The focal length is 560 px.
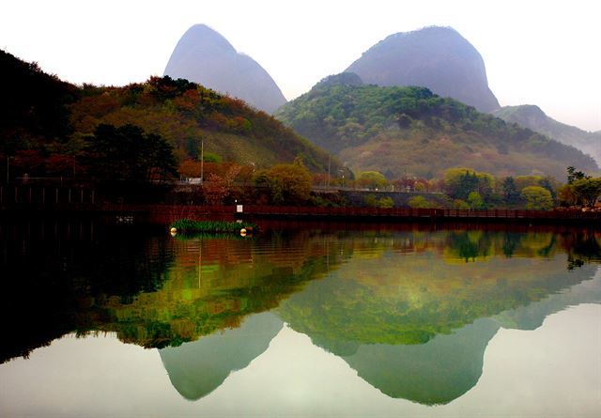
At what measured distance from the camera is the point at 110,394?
10648mm

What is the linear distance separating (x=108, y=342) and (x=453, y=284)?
47.7ft

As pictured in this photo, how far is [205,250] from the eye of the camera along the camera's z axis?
110ft

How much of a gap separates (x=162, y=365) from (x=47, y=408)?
2760 millimetres

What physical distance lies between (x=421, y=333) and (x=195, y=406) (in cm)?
739

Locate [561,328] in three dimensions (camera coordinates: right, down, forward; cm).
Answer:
(759, 347, 1639)

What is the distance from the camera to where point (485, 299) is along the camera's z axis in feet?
66.8

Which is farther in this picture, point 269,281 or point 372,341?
point 269,281

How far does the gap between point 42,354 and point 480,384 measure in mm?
9497

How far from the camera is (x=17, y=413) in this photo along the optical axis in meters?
9.52

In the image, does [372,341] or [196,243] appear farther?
[196,243]

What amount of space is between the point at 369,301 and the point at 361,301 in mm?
291

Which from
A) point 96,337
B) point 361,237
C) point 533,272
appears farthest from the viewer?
point 361,237

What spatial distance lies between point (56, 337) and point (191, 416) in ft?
19.1

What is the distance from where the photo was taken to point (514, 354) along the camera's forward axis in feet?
45.5

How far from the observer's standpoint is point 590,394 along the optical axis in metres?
11.0

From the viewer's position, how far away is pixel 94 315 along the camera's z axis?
629 inches

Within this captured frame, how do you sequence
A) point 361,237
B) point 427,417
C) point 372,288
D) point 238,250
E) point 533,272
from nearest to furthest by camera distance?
1. point 427,417
2. point 372,288
3. point 533,272
4. point 238,250
5. point 361,237

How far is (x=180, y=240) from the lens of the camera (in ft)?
131

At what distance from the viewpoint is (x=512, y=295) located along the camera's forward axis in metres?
21.2

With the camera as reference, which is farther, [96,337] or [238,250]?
[238,250]

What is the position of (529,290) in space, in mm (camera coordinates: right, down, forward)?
(9127, 3261, 22469)

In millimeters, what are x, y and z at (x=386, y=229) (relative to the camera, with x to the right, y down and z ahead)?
(9807, 2358, 64250)
